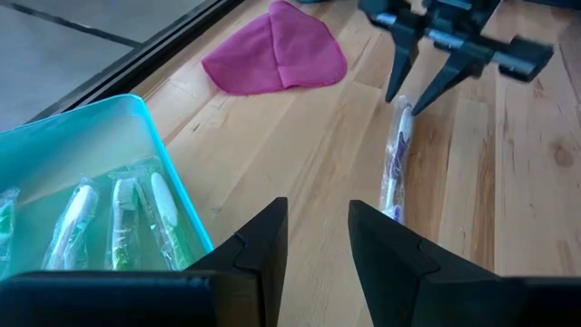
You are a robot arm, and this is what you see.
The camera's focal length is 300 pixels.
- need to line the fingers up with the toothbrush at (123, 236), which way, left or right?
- Left
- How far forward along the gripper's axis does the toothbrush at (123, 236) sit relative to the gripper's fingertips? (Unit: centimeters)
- About 9.7cm
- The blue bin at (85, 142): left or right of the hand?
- Left
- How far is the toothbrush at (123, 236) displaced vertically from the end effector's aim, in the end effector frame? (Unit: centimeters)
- Down: 7.4cm
